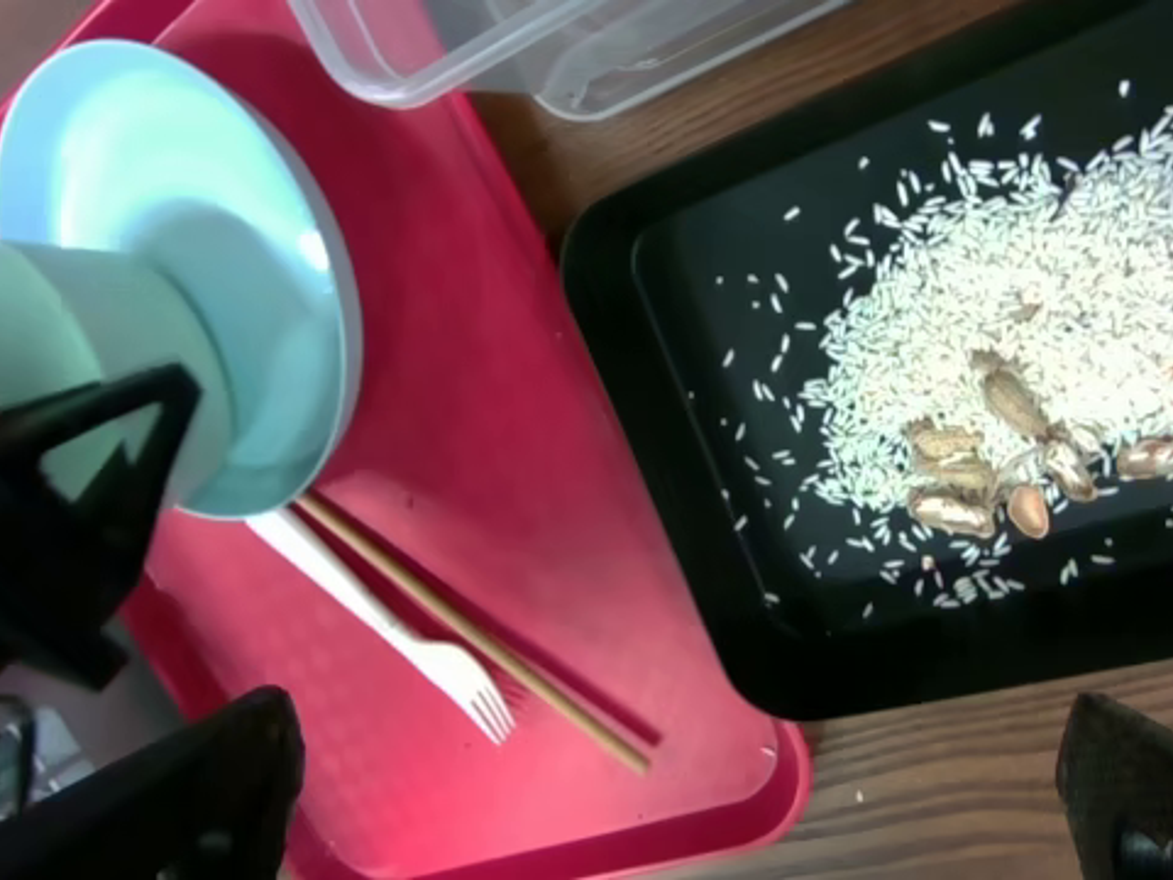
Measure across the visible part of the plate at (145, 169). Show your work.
Physical size: about 17.6 cm
Edges: (52, 57), (326, 456)
Apparent size = sqrt((326 - 52)^2 + (456 - 57)^2) = 484 px
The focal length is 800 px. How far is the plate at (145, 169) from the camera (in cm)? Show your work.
Depth = focal length * physical size / apparent size = 800 * 17.6 / 484 = 29.1 cm
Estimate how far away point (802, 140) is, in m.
0.244
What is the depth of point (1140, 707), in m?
0.278
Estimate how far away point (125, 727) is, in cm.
39.1
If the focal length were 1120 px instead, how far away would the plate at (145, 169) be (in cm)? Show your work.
Depth = focal length * physical size / apparent size = 1120 * 17.6 / 484 = 40.7 cm
